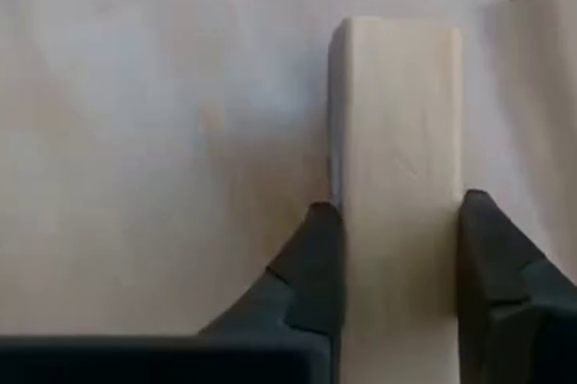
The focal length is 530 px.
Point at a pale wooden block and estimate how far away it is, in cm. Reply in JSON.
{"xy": [393, 55], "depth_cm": 10.2}
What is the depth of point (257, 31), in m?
0.12
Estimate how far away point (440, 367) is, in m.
0.07
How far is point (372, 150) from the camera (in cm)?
9.9
